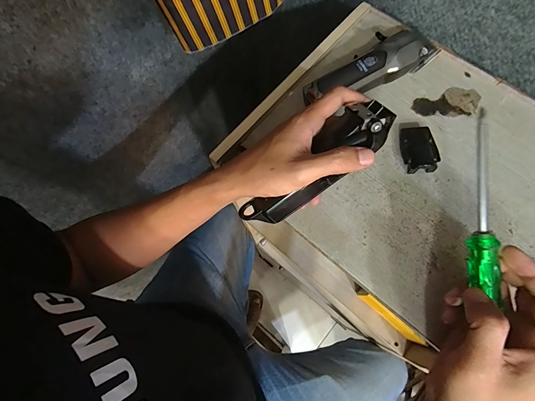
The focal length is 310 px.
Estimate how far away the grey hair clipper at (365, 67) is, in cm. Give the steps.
Edge pixels: (303, 102), (438, 49)
True size ~ 16.9 cm
Size in the image = sqrt((438 - 303)**2 + (102 - 49)**2) = 145 px
Depth = focal length * true size / size in the image = 310 * 16.9 / 145 = 36.1 cm
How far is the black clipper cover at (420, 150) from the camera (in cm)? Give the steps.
Edge pixels: (412, 127), (412, 174)
True size ~ 5.3 cm
Size in the image = 174 - 127 = 47 px
Depth = focal length * true size / size in the image = 310 * 5.3 / 47 = 35.0 cm
